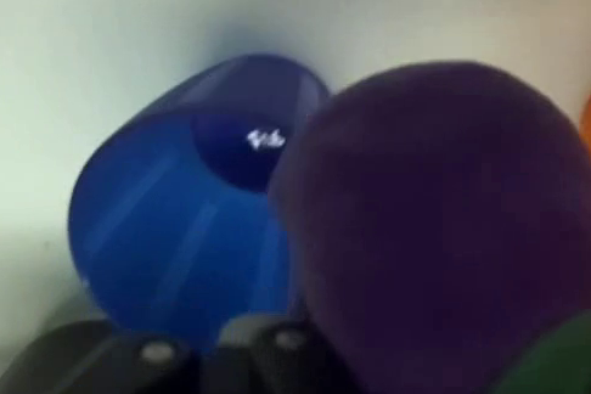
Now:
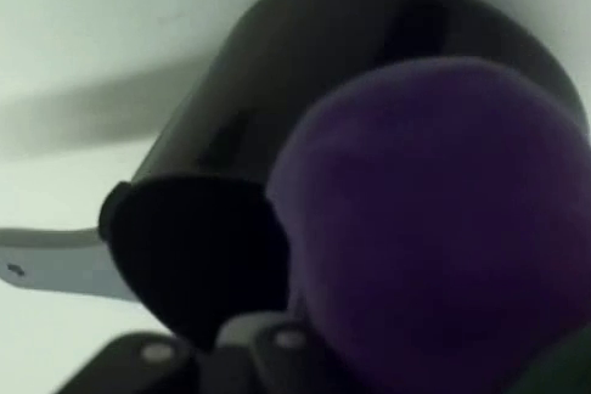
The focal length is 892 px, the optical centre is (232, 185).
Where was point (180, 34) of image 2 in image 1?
out of view
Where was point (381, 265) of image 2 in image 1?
moved
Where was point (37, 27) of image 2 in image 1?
out of view
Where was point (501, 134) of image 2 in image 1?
moved
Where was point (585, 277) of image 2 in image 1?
on the gripper
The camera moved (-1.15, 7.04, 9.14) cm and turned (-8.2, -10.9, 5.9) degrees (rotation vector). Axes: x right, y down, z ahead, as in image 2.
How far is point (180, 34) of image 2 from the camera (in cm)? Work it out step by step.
Same point in image 1: out of view, so can't triangulate
Estimated depth: about 29.3 cm
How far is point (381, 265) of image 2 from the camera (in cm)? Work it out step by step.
Same point in image 1: it moved, so can't triangulate
Estimated depth: about 12.9 cm
